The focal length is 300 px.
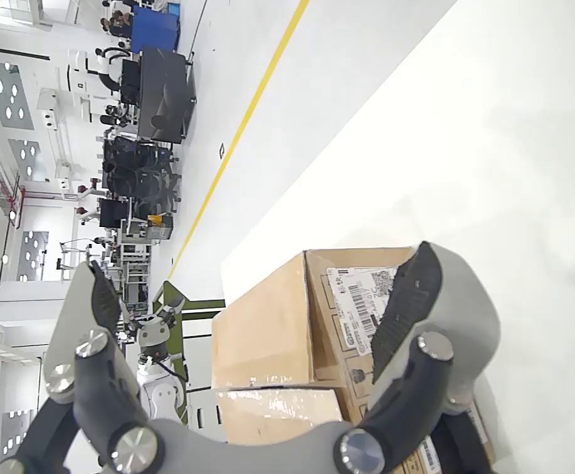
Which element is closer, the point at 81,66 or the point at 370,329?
the point at 370,329

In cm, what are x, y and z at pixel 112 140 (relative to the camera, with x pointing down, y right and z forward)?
(-125.9, -230.4, 370.5)

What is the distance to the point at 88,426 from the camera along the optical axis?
0.06 meters

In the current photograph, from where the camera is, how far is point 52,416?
6.6cm

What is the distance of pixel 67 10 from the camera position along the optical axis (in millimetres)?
4708

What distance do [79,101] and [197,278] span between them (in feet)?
9.36

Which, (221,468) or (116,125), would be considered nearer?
(221,468)

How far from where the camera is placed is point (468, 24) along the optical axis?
1.026 ft

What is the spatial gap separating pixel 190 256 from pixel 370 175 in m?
3.38

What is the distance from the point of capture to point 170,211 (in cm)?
416.4

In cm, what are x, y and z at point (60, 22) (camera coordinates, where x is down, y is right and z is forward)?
(-378.0, -395.7, 470.1)

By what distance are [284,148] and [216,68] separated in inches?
66.29

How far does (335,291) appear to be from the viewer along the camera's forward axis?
28.7cm

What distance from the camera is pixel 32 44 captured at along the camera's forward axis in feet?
15.46

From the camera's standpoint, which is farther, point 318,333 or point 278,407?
point 278,407

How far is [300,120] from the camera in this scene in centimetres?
177.2

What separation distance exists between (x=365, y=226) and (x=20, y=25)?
23.775ft

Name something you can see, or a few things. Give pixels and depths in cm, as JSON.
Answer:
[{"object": "box", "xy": [264, 335], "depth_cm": 36.8}]
